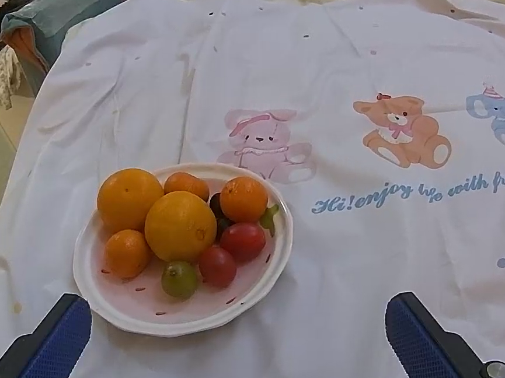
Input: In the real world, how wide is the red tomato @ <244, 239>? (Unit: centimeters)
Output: ~3.3 centimeters
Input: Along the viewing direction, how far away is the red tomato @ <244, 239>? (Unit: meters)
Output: ~0.299 meters
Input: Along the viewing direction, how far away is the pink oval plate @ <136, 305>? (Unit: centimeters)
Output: ~28.3 centimeters
